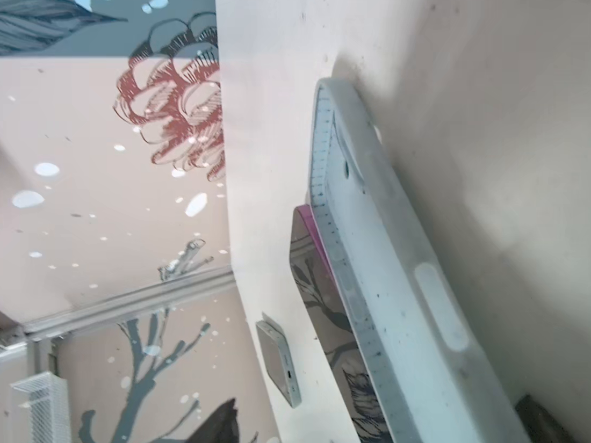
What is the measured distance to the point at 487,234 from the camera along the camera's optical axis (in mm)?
88

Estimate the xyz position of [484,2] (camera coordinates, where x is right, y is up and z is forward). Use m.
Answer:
(0.042, 0.046, 0.074)

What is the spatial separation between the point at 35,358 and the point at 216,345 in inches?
11.80

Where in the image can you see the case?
(401, 317)

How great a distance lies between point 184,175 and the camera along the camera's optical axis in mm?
588

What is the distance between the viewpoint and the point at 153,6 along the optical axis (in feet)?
1.223

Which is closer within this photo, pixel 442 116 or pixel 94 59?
pixel 442 116

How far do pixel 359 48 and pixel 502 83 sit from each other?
68 millimetres

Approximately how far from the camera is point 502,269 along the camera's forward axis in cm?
8.5

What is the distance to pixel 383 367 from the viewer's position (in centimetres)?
14.6

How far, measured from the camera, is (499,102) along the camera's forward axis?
7.5 cm

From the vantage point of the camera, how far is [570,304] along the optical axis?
6.8cm

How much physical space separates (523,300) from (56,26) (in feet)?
1.420

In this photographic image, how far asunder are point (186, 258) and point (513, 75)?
0.783 m

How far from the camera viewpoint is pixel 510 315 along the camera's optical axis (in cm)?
8.6

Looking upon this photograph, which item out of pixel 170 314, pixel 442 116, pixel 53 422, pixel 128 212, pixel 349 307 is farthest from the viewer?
pixel 170 314

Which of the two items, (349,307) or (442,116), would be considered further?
(349,307)

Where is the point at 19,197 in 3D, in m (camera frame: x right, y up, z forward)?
(-0.333, 0.029, 0.546)
